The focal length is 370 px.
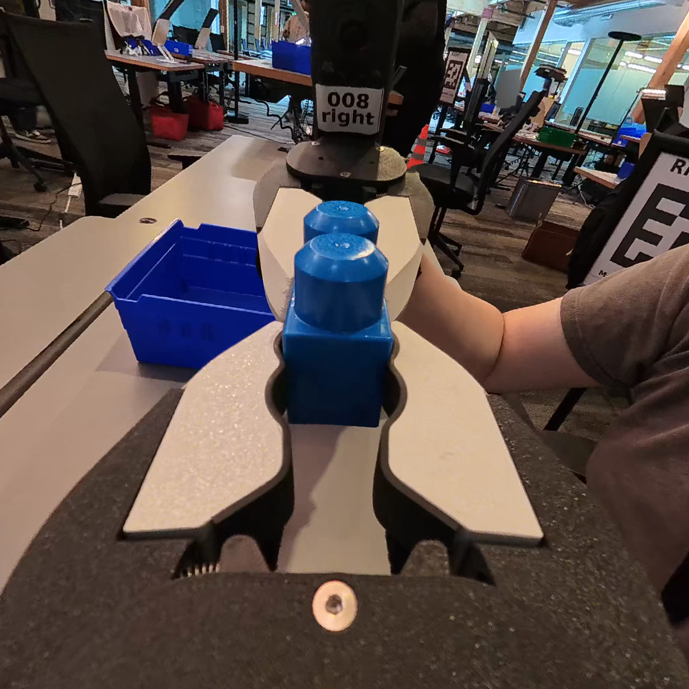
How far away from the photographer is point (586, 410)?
169.0 cm

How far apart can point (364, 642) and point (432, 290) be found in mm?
337

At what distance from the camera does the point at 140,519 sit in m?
0.062

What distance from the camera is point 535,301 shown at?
8.035 ft

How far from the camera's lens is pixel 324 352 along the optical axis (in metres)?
0.108

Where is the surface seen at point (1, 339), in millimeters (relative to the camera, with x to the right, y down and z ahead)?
(-394, -6, 415)

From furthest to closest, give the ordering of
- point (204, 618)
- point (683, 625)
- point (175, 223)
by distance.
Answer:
point (175, 223) → point (683, 625) → point (204, 618)

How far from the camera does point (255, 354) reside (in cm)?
10.6

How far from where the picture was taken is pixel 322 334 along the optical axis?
0.105m

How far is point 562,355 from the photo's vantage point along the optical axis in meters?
0.391

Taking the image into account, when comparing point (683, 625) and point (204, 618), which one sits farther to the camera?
point (683, 625)

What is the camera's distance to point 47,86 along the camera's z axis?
0.962 meters

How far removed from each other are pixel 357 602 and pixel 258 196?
0.632 feet

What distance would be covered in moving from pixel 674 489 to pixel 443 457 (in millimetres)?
331

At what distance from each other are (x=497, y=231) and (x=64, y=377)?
3.763 metres

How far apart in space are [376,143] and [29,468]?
1.243ft

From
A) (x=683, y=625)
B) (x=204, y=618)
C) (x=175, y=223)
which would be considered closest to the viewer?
(x=204, y=618)

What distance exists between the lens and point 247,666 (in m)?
0.043

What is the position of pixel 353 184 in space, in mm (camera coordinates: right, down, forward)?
(5, -91, 208)

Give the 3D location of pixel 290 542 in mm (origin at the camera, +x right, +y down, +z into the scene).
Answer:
(-44, 163, 300)

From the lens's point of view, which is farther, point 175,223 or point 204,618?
point 175,223

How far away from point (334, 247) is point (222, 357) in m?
0.044
